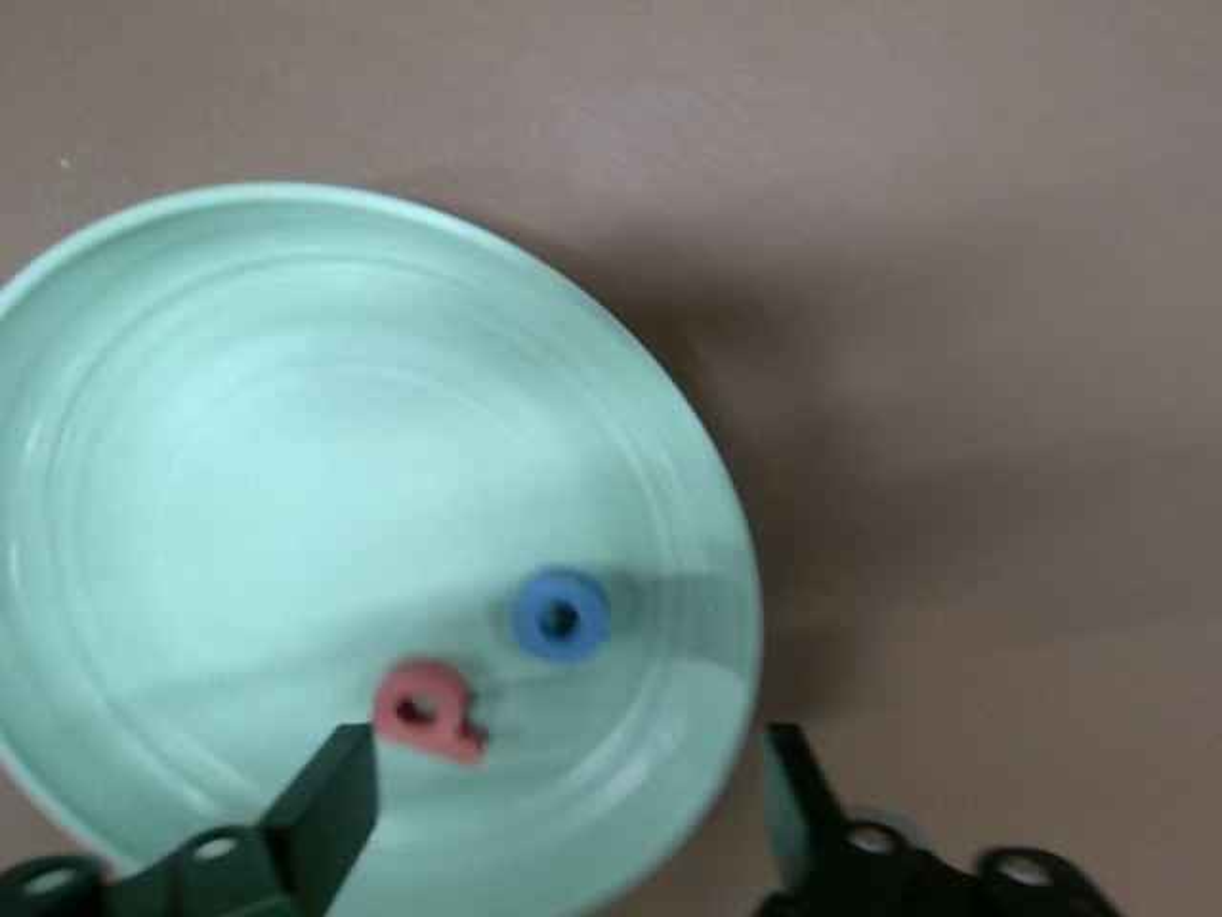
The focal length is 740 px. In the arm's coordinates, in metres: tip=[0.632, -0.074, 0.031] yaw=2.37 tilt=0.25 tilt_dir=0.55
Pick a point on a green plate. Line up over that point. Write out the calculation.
Green plate: at (230, 478)
Going straight down, the gripper lands at: (584, 666)
Gap right in the image ≈ -0.087 m
Gap up in the image ≈ 0.052 m
Image right, in the arm's axes = (cos(yaw), sin(yaw)) = (cos(2.37), sin(2.37)) = (-0.717, 0.697)
Image up, in the arm's axes = (-sin(yaw), cos(yaw)) = (-0.697, -0.717)
Move = gap right * image right + gap up * image up = -0.087 * (-0.717, 0.697) + 0.052 * (-0.697, -0.717) = (0.026, -0.098) m
Goal = tip + move = (0.632, -0.074) + (0.026, -0.098) = (0.658, -0.172) m
Length of the move = sqrt(0.026^2 + (-0.098)^2) = 0.101 m
Lined up before moving (within 0.02 m)? 0.101 >= 0.02, so no
